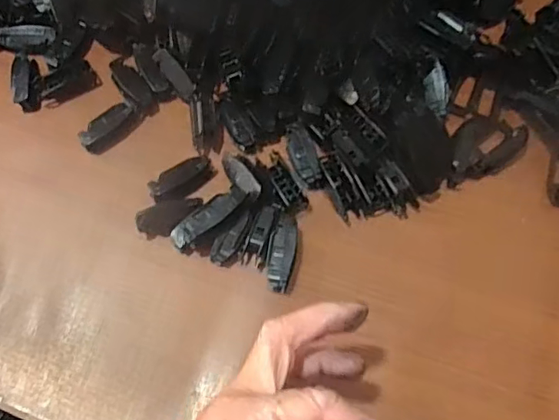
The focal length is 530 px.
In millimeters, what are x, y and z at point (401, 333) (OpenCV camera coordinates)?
(78, 81, 380)

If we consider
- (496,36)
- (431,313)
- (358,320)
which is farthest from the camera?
(496,36)

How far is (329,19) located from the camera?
39.4 centimetres

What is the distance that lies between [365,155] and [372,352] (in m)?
0.131

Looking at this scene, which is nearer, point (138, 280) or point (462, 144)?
point (138, 280)

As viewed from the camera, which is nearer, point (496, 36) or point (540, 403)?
point (540, 403)

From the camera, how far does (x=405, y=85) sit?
1.348 ft

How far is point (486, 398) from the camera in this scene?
1.230 ft

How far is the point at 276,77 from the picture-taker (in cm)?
37.6

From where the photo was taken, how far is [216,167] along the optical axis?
39.5 cm

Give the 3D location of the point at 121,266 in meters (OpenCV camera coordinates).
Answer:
(-0.109, 0.039, 0.357)

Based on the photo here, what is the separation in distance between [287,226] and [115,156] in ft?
0.456

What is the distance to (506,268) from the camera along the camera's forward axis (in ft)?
1.340

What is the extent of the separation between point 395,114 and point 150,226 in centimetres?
19.6

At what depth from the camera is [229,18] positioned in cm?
38.5

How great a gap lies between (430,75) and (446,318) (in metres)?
0.177

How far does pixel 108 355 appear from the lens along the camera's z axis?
1.100 feet

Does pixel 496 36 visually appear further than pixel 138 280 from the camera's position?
Yes

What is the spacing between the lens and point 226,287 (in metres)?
0.364

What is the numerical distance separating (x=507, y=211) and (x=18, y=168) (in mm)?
361

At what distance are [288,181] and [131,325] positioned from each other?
147 mm

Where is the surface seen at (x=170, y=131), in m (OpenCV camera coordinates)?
(-0.085, -0.061, 0.403)

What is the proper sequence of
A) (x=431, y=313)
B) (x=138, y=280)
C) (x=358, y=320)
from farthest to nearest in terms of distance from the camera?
(x=431, y=313), (x=138, y=280), (x=358, y=320)
